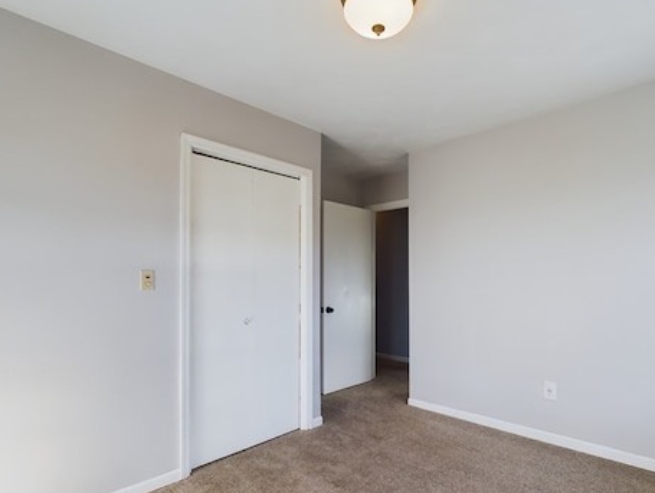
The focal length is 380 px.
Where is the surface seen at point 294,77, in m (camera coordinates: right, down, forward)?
(-0.19, -1.05, 2.36)

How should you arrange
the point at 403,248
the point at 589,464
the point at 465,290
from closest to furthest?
the point at 589,464, the point at 465,290, the point at 403,248

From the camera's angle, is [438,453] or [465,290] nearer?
[438,453]

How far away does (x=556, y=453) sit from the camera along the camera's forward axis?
7.95ft

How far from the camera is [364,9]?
151 centimetres

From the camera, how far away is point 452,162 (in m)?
3.31

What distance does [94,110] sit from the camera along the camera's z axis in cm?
212

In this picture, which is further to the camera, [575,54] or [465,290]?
[465,290]

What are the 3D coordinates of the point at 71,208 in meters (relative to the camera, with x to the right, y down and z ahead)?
(-1.27, -0.19, 2.03)

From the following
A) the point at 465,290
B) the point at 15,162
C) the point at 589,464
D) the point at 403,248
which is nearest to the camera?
the point at 15,162

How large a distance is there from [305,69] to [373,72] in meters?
0.41

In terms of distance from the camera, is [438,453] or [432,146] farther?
[432,146]

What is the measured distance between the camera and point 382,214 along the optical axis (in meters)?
5.97

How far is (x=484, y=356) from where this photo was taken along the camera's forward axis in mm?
3002

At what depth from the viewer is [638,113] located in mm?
2257

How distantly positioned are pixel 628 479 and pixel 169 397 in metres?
2.75

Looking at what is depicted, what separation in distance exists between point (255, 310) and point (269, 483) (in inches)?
43.1

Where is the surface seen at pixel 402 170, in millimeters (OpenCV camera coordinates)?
(906, -896, 4389)

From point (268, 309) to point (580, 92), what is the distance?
2652 mm

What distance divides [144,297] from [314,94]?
1654 mm

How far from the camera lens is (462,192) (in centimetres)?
322

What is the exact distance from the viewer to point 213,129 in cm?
257

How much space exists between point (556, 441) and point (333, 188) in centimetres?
328
